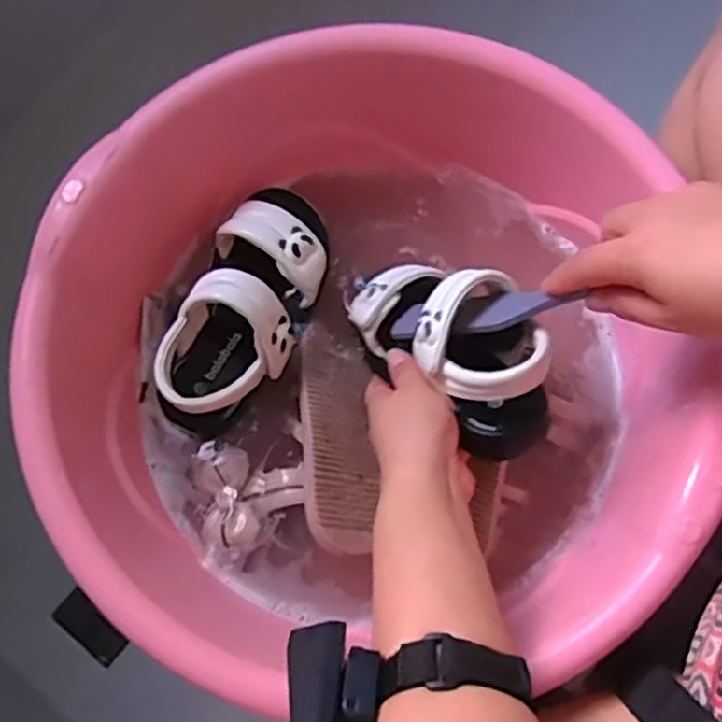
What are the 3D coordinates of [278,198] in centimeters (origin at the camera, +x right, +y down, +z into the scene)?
(-6.6, -13.2, 57.2)

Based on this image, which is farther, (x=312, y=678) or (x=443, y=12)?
(x=443, y=12)

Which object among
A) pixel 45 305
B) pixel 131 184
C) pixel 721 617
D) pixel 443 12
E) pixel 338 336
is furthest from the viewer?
pixel 443 12

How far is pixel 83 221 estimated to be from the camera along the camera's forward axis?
0.47m

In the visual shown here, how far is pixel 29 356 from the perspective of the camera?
1.436 ft

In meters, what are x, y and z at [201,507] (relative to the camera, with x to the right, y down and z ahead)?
(-0.119, 0.110, 0.516)

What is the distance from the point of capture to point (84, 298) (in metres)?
0.49

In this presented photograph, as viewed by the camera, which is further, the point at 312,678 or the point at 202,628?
the point at 202,628

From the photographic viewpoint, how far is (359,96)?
543mm

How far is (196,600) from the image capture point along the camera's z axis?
0.45 m

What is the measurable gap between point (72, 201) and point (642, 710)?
0.47 meters

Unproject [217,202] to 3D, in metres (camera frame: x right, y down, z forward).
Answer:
(-0.117, -0.130, 0.577)

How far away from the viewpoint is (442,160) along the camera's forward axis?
592 millimetres

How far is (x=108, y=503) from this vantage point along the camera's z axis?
0.45m

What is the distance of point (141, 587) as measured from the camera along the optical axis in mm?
410

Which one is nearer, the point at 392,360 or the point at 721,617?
the point at 721,617

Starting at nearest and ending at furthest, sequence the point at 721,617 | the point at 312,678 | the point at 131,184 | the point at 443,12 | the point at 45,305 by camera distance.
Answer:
the point at 312,678 → the point at 721,617 → the point at 45,305 → the point at 131,184 → the point at 443,12

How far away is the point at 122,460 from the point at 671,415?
38.5cm

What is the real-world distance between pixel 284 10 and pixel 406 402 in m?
1.00

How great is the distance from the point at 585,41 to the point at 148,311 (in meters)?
0.95

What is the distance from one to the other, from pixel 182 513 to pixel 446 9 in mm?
1042

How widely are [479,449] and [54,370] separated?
0.929 feet

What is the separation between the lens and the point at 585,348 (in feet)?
1.78
